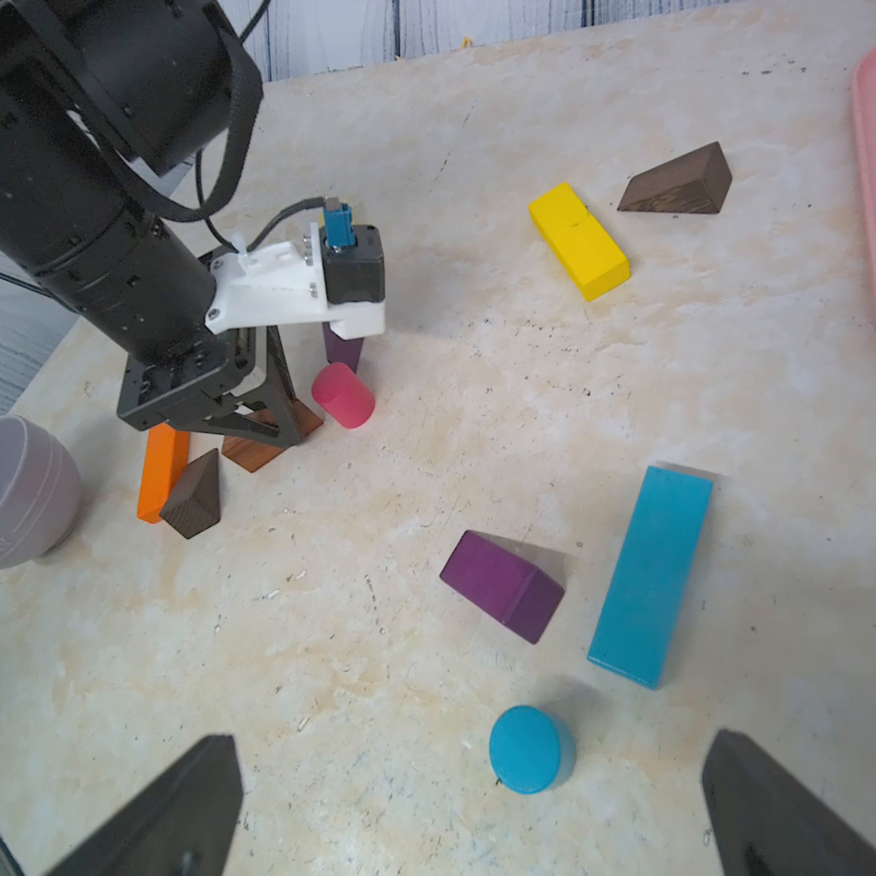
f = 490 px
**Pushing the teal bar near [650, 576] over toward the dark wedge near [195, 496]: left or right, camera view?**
left

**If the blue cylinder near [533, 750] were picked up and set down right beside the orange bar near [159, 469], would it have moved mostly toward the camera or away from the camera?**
away from the camera

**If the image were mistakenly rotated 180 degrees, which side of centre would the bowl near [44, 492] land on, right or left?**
right

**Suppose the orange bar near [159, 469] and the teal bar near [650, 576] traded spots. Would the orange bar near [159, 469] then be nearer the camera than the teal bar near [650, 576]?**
yes

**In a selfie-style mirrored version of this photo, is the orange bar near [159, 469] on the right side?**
yes

